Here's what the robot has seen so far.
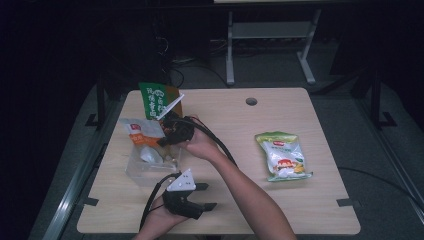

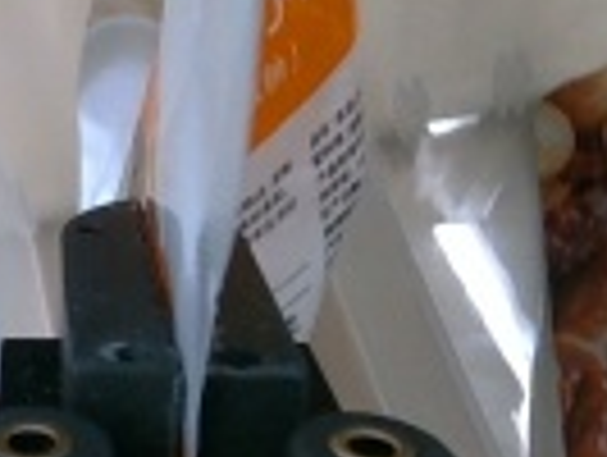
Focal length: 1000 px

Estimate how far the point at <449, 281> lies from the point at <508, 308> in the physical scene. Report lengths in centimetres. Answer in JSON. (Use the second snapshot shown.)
{"value_cm": 1.4}

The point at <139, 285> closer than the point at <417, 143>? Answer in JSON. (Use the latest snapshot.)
{"value": true}

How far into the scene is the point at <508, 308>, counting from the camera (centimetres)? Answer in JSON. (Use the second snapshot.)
{"value_cm": 25.2}

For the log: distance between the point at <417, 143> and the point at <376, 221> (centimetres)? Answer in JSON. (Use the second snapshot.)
{"value_cm": 2.5}

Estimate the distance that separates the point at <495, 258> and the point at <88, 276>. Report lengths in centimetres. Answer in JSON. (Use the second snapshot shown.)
{"value_cm": 18.0}

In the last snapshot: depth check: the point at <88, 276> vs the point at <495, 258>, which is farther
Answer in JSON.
{"value": "point at <495, 258>"}

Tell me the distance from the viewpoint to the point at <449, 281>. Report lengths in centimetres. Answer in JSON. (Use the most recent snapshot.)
{"value_cm": 25.4}

